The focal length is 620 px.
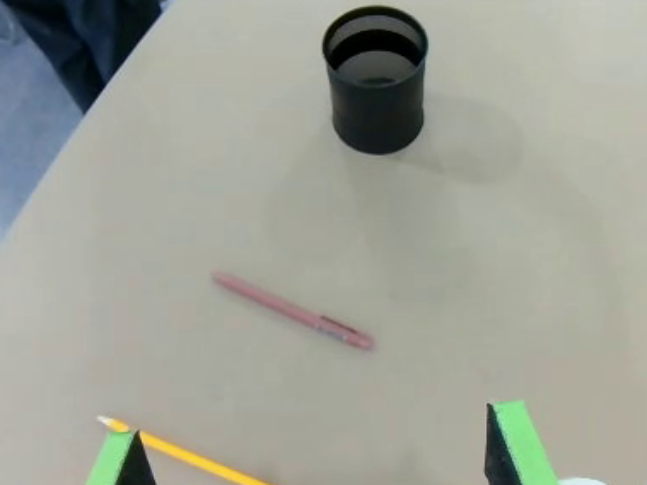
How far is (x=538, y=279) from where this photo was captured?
0.482 m

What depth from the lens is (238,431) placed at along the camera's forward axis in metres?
0.460

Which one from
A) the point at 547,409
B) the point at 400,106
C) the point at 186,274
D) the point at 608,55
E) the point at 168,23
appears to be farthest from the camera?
the point at 168,23

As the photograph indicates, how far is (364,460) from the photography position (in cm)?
44.2

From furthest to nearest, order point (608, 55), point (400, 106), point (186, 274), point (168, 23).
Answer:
point (168, 23) → point (608, 55) → point (186, 274) → point (400, 106)

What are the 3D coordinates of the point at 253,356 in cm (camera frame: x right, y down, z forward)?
(-5.5, 9.0, 48.2)

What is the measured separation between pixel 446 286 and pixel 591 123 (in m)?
0.213

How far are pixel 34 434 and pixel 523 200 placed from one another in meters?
0.463

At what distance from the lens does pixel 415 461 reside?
17.24 inches

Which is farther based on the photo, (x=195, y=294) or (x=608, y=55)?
(x=608, y=55)

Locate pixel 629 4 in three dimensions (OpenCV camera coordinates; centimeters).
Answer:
(33.2, -26.0, 58.4)

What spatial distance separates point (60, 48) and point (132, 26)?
0.222 meters

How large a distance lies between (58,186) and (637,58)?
1.937 feet

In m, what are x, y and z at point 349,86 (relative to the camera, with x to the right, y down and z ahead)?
(0.020, -0.118, 0.459)

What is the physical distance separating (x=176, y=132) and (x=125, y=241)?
117mm

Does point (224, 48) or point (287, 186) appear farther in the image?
point (224, 48)

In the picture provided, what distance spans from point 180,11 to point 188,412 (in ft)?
1.395

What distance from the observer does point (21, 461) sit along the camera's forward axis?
46.4cm

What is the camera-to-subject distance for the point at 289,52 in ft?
1.956

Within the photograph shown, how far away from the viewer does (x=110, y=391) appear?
48.2cm

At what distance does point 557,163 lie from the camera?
1.706 feet

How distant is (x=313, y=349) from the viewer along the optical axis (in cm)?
48.0

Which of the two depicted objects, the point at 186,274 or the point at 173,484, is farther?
the point at 186,274
